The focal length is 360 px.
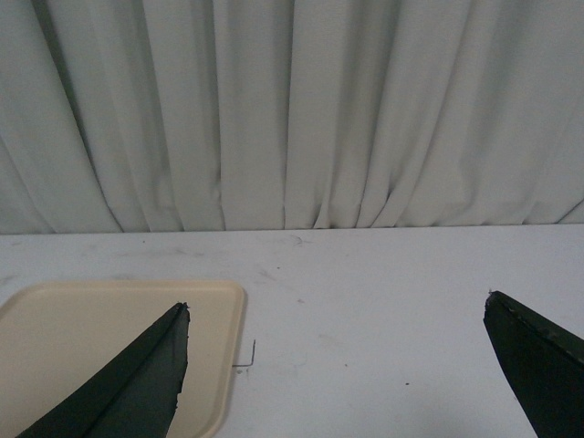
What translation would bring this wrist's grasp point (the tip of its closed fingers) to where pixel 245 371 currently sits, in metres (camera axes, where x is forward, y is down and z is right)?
(0.292, 0.139, -0.059)

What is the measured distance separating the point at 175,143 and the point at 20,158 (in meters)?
0.23

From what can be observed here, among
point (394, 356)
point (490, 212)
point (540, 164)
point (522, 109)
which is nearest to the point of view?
point (394, 356)

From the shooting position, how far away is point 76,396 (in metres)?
0.07

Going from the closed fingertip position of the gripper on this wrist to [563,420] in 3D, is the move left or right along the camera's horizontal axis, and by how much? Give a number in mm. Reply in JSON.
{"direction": "right", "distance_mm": 48}

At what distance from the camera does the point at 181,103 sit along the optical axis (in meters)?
0.48

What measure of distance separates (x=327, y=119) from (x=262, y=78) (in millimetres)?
101

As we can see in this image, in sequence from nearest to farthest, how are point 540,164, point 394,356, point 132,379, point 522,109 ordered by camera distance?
point 132,379
point 394,356
point 522,109
point 540,164

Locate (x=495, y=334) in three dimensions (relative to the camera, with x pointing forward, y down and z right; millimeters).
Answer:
(96, 30, 54)

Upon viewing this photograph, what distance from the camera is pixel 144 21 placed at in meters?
0.44

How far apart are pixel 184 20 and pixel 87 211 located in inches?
13.60

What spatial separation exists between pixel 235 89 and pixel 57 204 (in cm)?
35.3

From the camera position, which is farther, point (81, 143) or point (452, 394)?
point (81, 143)

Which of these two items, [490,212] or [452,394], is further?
[490,212]

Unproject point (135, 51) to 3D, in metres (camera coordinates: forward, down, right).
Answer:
(0.449, -0.214, -0.196)

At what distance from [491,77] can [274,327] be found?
0.45 m

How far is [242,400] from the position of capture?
1.192 ft

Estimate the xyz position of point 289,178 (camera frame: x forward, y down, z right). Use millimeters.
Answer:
(558, -69, -5)

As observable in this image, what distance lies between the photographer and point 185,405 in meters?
0.35

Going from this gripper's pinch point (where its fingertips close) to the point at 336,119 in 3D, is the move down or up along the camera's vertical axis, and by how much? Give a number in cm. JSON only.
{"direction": "up", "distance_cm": 16.2}

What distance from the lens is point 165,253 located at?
57.8 cm

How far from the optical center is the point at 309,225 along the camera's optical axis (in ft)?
2.07

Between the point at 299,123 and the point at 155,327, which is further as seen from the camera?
the point at 299,123

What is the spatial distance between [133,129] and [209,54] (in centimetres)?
14.5

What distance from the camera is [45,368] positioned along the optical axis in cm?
39.7

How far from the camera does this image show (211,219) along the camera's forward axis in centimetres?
61.1

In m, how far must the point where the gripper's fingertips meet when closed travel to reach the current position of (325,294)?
0.41
